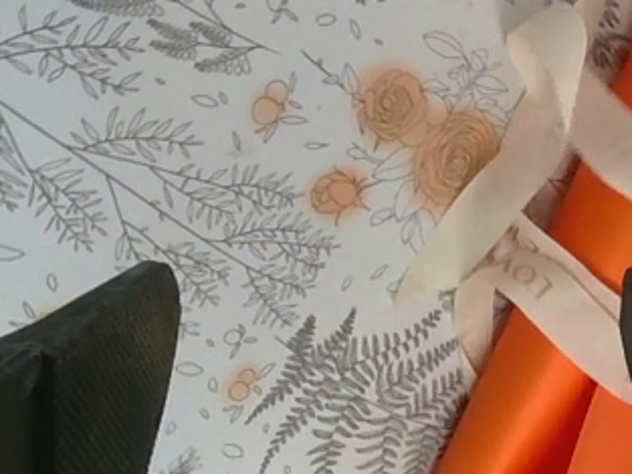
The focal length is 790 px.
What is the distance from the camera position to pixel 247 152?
274 mm

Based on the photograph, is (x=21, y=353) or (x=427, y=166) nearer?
(x=21, y=353)

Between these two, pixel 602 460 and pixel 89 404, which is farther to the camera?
pixel 602 460

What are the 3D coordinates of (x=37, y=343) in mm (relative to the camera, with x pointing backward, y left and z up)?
(-106, 36, -14)

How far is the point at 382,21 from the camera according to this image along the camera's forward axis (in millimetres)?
280

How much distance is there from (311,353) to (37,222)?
121mm

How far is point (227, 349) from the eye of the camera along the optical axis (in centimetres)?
30.1

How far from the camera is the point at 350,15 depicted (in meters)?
0.273

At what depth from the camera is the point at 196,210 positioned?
0.898 ft

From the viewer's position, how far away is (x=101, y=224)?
0.260m

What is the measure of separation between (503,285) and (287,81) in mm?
133

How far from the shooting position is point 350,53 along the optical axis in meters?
0.279

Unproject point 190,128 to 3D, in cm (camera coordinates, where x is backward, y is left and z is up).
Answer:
(-26.1, 4.0, 3.6)

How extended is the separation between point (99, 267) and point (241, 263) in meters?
0.050

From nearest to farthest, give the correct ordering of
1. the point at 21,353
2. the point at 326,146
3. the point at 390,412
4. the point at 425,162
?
the point at 21,353 < the point at 326,146 < the point at 425,162 < the point at 390,412

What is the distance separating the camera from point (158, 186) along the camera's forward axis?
0.865 feet

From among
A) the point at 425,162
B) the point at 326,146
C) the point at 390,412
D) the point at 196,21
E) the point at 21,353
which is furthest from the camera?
the point at 390,412

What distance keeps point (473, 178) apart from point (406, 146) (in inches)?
1.56

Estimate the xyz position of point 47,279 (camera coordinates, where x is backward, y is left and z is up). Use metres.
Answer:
(-0.258, 0.084, -0.013)

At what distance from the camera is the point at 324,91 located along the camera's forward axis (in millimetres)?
280

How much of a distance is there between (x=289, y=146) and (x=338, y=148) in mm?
20

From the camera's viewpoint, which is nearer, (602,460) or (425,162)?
(425,162)

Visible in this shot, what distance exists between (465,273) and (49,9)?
20.2 centimetres
